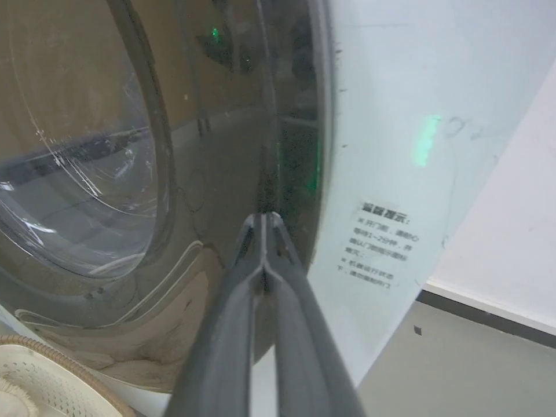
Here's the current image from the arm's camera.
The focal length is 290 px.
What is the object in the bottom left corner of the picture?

A white basket with a tan rim

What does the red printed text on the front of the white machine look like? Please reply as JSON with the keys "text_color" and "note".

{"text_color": "black", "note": "The printed text is not red; it is several short lines of dark Chinese characters on the white panel."}

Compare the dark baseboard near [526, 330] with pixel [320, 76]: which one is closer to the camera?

Pixel [320, 76] is nearer.

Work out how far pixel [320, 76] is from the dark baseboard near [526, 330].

About 92.9 centimetres.

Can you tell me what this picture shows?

A grey gripper points at the round, dark glass door of a white front-loading washing machine, with part of a white basket at the lower left and a grey floor and pale wall to the right.

